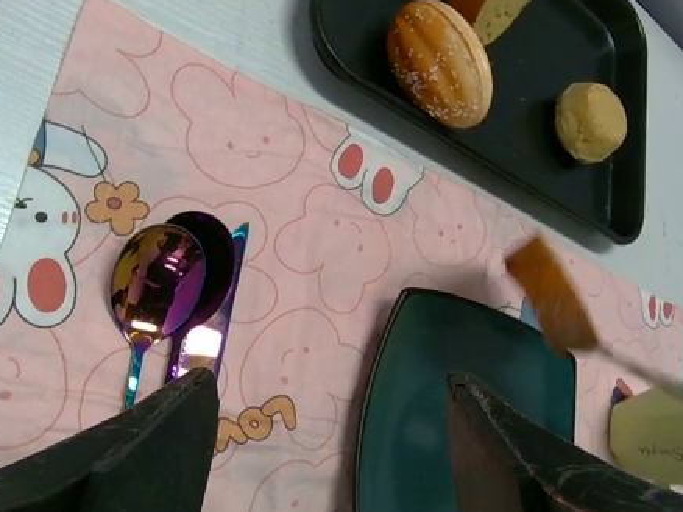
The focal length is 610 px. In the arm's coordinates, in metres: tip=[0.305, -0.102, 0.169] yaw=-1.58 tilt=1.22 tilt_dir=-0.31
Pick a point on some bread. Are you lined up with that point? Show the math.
Bread: pixel (590, 124)
Going straight down, the gripper lands at: (121, 413)
Error right in the image: about 0.316 m
Error up in the image: about 0.231 m
Image right, in the arm's axes = (cos(yaw), sin(yaw)) = (cos(-1.58), sin(-1.58)) = (-0.009, -1.000)
Image up, in the arm's axes = (-sin(yaw), cos(yaw)) = (1.000, -0.009)
Move = error right * image right + error up * image up = 0.316 * (-0.009, -1.000) + 0.231 * (1.000, -0.009) = (0.228, -0.318) m
New position = tip + move = (0.305, -0.102) + (0.228, -0.318) = (0.533, -0.420) m
Distance to move = sqrt(0.228^2 + (-0.318)^2) = 0.391 m
Lined up (within 0.02 m)? 0.391 >= 0.02, so no
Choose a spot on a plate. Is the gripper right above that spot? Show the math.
Plate: pixel (410, 465)
Going straight down, the gripper lands at: (121, 413)
Error right in the image: about 0.154 m
Error up in the image: about -0.023 m
Image right, in the arm's axes = (cos(yaw), sin(yaw)) = (cos(-1.58), sin(-1.58)) = (-0.009, -1.000)
Image up, in the arm's axes = (-sin(yaw), cos(yaw)) = (1.000, -0.009)
Move = error right * image right + error up * image up = 0.154 * (-0.009, -1.000) + (-0.023) * (1.000, -0.009) = (-0.024, -0.154) m
New position = tip + move = (0.305, -0.102) + (-0.024, -0.154) = (0.281, -0.256) m
Distance to move = sqrt((-0.024)^2 + (-0.154)^2) = 0.156 m
Lined up (within 0.02 m)? 0.156 >= 0.02, so no
